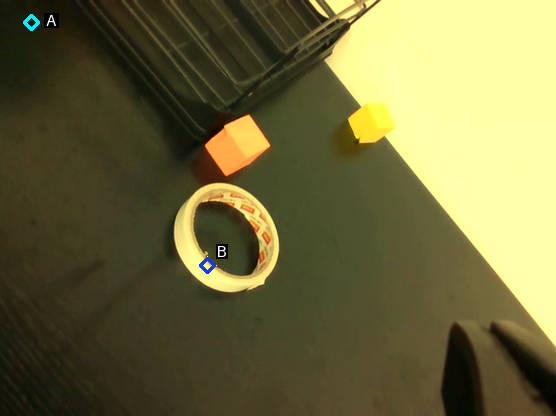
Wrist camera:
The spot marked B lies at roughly 430 mm from the camera.
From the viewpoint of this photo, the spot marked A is 444 mm away.
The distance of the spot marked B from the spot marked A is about 252 mm.
